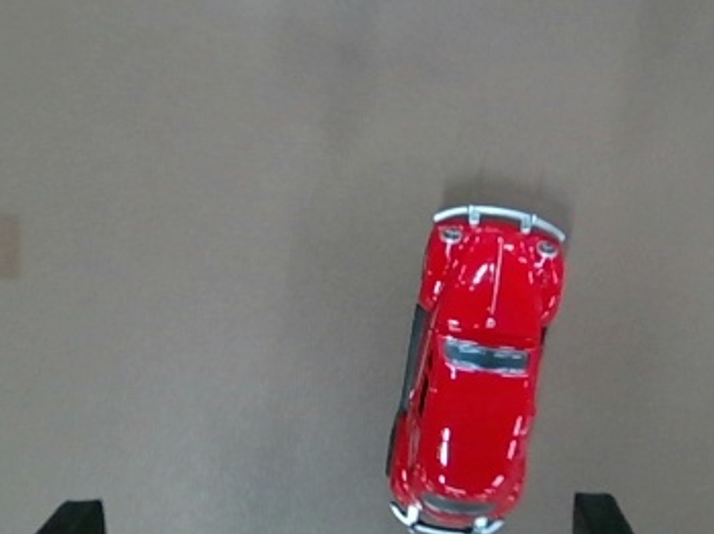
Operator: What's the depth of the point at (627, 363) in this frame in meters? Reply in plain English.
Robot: Along the camera's viewing axis, the point at (627, 363) is 0.276 metres out.
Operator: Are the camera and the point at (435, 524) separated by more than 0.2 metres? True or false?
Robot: true
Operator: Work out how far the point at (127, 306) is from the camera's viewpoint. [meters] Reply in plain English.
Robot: Relative to the camera, the point at (127, 306) sits at a depth of 0.280 metres.
